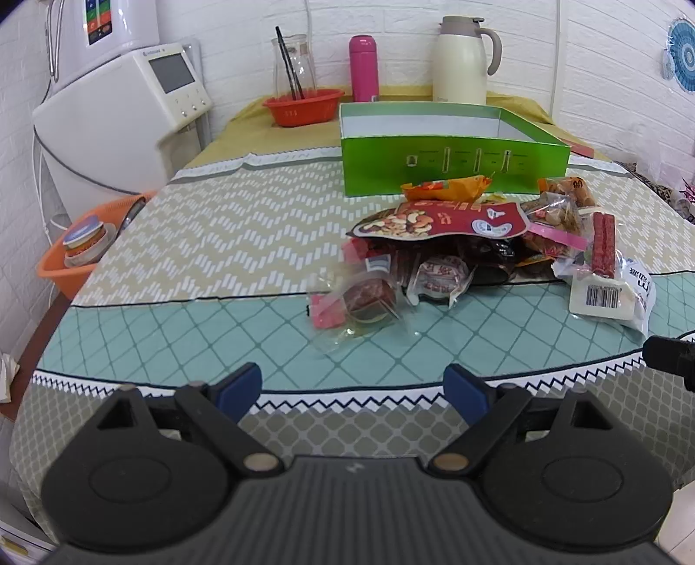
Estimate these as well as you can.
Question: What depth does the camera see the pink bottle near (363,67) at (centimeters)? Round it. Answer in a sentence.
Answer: The z-distance from the camera to the pink bottle near (363,67) is 60 centimeters.

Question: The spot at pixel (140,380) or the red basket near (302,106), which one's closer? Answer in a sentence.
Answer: The red basket near (302,106) and the spot at pixel (140,380) differ in depth, and the closer of them is the spot at pixel (140,380).

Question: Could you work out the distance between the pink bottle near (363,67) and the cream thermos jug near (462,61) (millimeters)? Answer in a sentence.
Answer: The distance separating the pink bottle near (363,67) and the cream thermos jug near (462,61) is roughly 224 millimeters.

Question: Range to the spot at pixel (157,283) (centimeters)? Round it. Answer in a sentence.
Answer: Along the camera's viewing axis, the spot at pixel (157,283) is 26 centimeters out.

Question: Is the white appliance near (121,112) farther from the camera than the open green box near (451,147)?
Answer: yep

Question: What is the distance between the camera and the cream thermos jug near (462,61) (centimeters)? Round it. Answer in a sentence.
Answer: The depth of the cream thermos jug near (462,61) is 56 centimeters.

